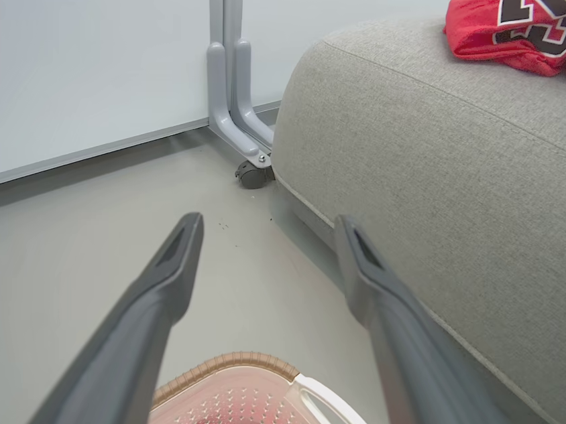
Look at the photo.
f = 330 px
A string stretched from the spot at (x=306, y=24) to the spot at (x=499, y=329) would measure 716 millimeters.
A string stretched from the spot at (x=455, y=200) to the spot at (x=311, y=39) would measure 629 millimeters.
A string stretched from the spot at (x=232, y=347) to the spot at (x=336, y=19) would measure 782 millimeters.
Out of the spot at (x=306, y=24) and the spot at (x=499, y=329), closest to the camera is the spot at (x=499, y=329).
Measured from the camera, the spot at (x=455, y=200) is 323 millimeters away.
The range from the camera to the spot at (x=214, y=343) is 443 millimeters.
